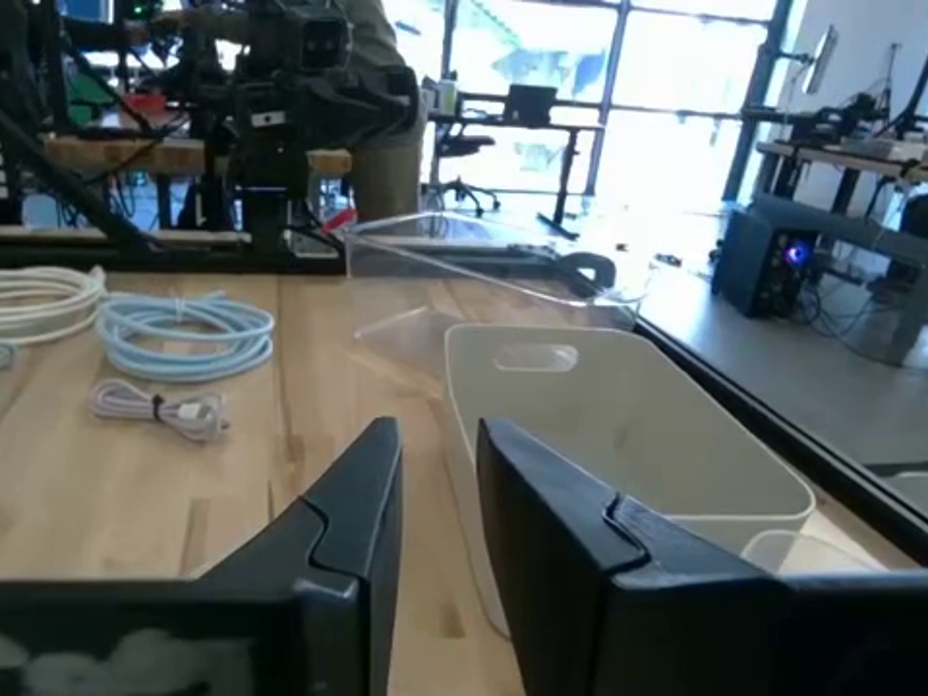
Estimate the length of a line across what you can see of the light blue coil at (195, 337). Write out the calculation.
Actual size ≈ 12.6 cm
Endpoints: (103, 339), (269, 336)
Size in the image = √((269 - 103)² + (339 - 336)²) = 166 px
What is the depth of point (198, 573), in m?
0.306
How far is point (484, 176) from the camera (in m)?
4.255
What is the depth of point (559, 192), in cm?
426.2
